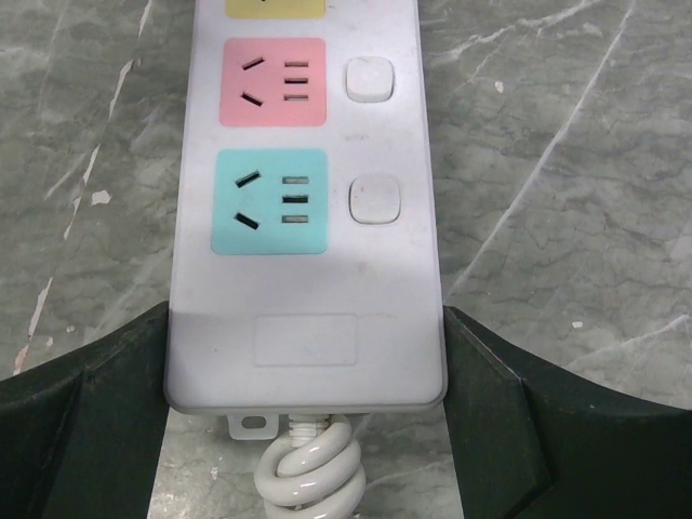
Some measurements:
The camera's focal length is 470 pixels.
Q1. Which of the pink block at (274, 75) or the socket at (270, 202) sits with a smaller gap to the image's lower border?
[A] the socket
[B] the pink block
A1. [A]

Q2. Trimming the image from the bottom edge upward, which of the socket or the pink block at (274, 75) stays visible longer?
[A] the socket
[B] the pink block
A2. [B]

